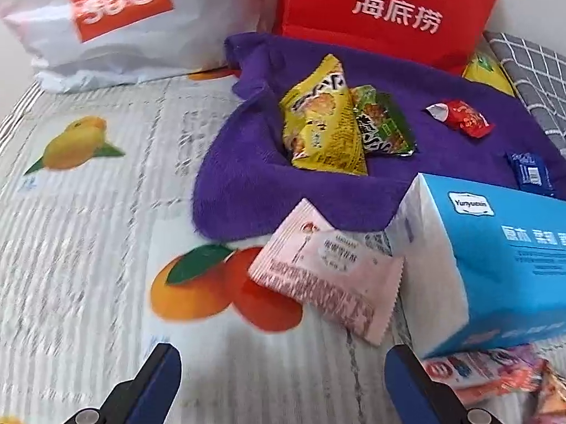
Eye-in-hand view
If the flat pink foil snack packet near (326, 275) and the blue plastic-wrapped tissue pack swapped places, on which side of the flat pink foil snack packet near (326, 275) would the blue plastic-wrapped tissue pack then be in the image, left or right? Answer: left
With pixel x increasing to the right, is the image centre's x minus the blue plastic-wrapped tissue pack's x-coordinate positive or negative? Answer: negative
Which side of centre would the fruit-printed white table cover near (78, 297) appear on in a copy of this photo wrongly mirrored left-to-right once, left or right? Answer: right
